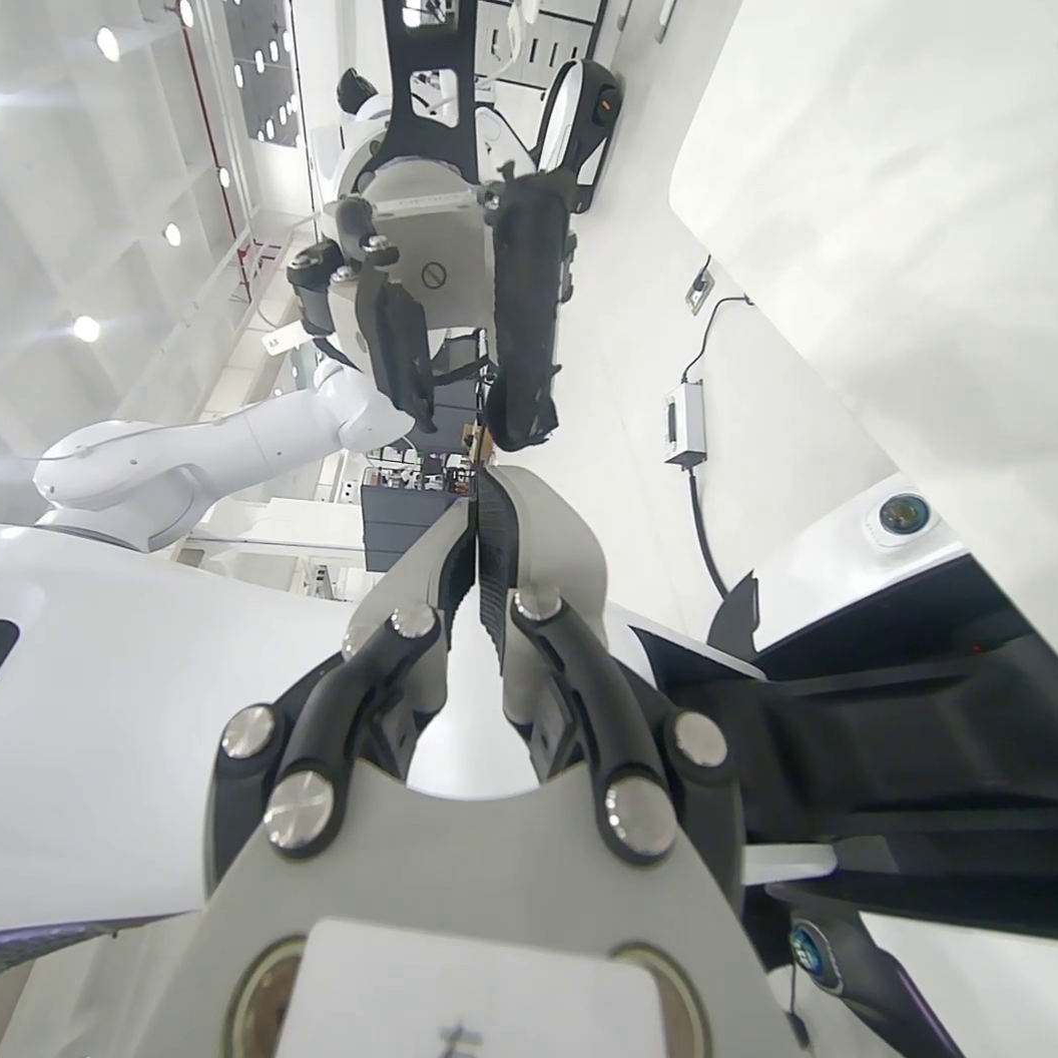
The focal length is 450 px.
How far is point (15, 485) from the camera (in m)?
4.106
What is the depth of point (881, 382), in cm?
26.2
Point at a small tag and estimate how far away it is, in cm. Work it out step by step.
Location: (376, 990)
Edges: (295, 988), (656, 988)
Apparent size = 656 − 295 = 361 px
Physical size ≈ 3.7 cm
Depth = focal length × physical size ÷ apparent size = 450 × 3.7 ÷ 361 = 4.6 cm
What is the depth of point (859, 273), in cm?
28.2
